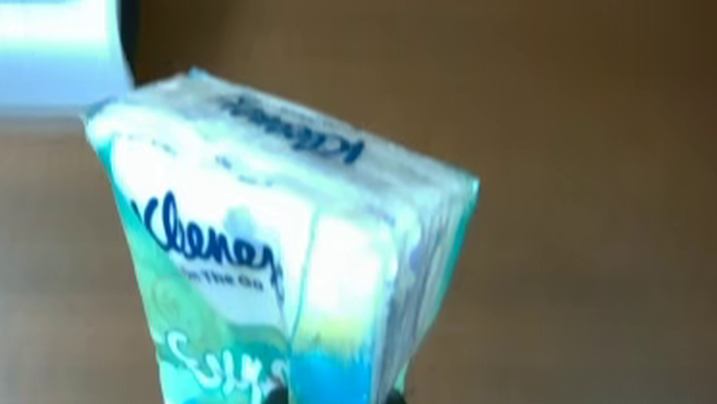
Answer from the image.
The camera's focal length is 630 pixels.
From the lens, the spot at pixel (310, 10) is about 31.6cm away.
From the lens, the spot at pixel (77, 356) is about 26.3cm away.
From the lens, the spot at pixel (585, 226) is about 30.0cm away.
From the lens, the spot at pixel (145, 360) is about 26.5cm away.
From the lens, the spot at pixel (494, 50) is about 32.0cm away.
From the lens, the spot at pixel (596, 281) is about 29.4cm away.
